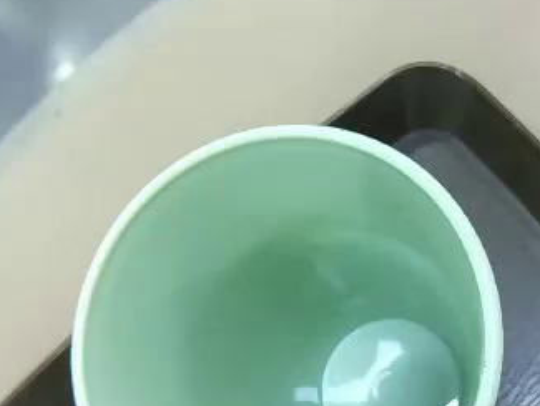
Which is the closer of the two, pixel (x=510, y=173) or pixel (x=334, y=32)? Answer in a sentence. It looks like pixel (x=510, y=173) is nearer.
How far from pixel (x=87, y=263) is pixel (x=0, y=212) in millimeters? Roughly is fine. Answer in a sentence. That's roughly 73 mm.
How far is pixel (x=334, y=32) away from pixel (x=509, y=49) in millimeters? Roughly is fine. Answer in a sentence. It comes to 96 mm.
